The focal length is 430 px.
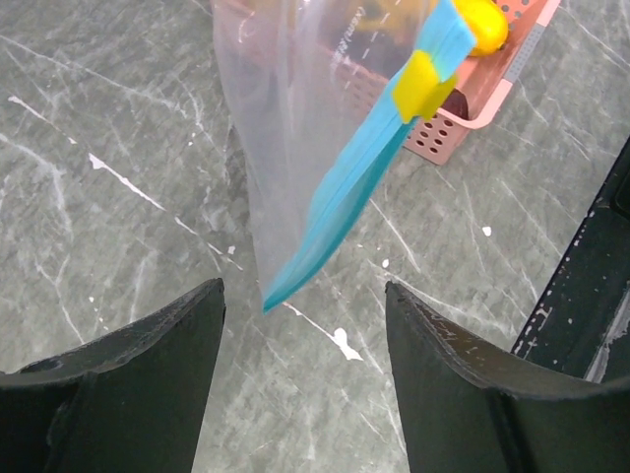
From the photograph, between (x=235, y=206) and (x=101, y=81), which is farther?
(x=101, y=81)

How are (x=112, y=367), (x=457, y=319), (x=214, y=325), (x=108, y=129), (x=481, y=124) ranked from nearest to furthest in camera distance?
(x=112, y=367)
(x=214, y=325)
(x=481, y=124)
(x=457, y=319)
(x=108, y=129)

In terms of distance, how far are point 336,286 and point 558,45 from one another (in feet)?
1.299

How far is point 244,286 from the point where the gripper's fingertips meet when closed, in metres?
0.240

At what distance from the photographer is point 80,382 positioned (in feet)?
0.207

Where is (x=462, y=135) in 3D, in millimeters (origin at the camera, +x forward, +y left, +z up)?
(368, -128, 88)

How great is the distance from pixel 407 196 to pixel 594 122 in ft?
0.770

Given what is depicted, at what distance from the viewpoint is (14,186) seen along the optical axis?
1.333 feet

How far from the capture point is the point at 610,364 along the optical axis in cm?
36.4

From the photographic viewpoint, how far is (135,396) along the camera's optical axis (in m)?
0.079

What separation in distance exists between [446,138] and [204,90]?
255mm

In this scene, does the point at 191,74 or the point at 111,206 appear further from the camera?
the point at 191,74

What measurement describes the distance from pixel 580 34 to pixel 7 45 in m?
0.654

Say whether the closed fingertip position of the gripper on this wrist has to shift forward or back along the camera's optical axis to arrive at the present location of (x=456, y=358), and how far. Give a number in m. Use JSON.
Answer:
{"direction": "back", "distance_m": 0.068}

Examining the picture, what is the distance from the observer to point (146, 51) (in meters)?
0.467

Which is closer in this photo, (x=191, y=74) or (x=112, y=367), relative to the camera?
(x=112, y=367)

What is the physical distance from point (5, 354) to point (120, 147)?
21.0 centimetres

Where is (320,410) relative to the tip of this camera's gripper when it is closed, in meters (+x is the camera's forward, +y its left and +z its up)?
(0.199, -0.009, -0.125)

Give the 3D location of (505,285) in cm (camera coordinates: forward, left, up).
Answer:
(39.1, -17.7, -4.5)

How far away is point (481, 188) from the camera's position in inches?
16.69

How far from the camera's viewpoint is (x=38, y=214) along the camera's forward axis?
397mm

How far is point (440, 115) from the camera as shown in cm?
36.0

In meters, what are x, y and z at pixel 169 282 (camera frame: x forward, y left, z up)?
(0.380, 0.129, -0.041)

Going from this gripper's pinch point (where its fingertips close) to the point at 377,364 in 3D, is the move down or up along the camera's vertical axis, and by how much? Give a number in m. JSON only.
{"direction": "down", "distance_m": 0.091}

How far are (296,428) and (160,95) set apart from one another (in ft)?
1.159

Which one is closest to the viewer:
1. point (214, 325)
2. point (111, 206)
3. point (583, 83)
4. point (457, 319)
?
point (214, 325)

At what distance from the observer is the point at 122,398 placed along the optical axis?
74 mm
